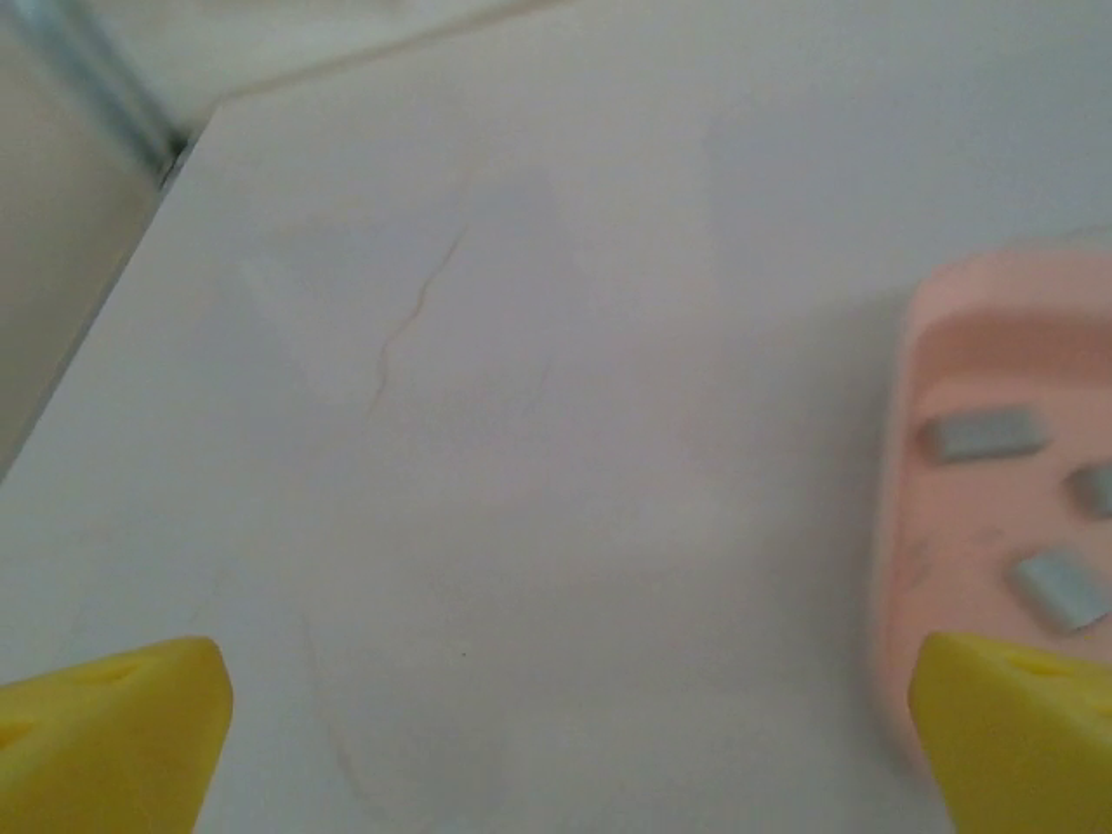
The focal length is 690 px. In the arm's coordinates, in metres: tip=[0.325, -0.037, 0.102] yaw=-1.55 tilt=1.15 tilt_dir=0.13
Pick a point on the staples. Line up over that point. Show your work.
Staples: at (982, 436)
Where the gripper would land: (661, 797)
Offset right in the picture ≈ 0.100 m
Offset up in the picture ≈ 0.084 m
Picture right, in the arm's axes = (cos(yaw), sin(yaw)) = (cos(-1.55), sin(-1.55)) = (0.021, -1.000)
Picture up, in the arm's axes = (-sin(yaw), cos(yaw)) = (1.000, 0.021)
Move = offset right × picture right + offset up × picture up = 0.100 × (0.021, -1.000) + 0.084 × (1.000, 0.021) = (0.086, -0.098) m
Goal = tip + move = (0.325, -0.037) + (0.086, -0.098) = (0.411, -0.135) m
Length of the move = √(0.086² + (-0.098)²) = 0.130 m
Lined up before moving (within 0.02 m)? 0.130 ≥ 0.02, so no
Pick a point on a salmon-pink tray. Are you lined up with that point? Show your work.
Salmon-pink tray: at (973, 348)
Where the gripper would land: (661, 797)
Offset right in the picture ≈ 0.104 m
Offset up in the picture ≈ 0.107 m
Picture right, in the arm's axes = (cos(yaw), sin(yaw)) = (cos(-1.55), sin(-1.55)) = (0.021, -1.000)
Picture up, in the arm's axes = (-sin(yaw), cos(yaw)) = (1.000, 0.021)
Move = offset right × picture right + offset up × picture up = 0.104 × (0.021, -1.000) + 0.107 × (1.000, 0.021) = (0.109, -0.102) m
Goal = tip + move = (0.325, -0.037) + (0.109, -0.102) = (0.434, -0.139) m
Length of the move = √(0.109² + (-0.102)²) = 0.149 m
Lined up (within 0.02 m)? 0.149 ≥ 0.02, so no
